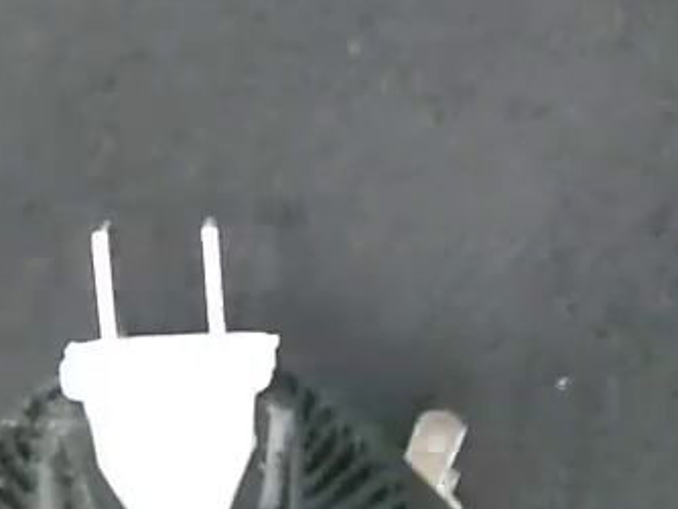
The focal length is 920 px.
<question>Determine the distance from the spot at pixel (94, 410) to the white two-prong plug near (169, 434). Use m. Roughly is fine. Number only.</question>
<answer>0.01</answer>
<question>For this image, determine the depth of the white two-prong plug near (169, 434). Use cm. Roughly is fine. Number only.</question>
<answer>11</answer>
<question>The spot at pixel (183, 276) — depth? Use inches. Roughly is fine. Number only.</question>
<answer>5</answer>
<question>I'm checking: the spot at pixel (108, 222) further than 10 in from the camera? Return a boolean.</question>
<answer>false</answer>
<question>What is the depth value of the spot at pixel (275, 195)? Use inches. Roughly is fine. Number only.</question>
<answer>5</answer>
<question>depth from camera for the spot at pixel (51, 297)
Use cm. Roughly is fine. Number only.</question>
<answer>13</answer>
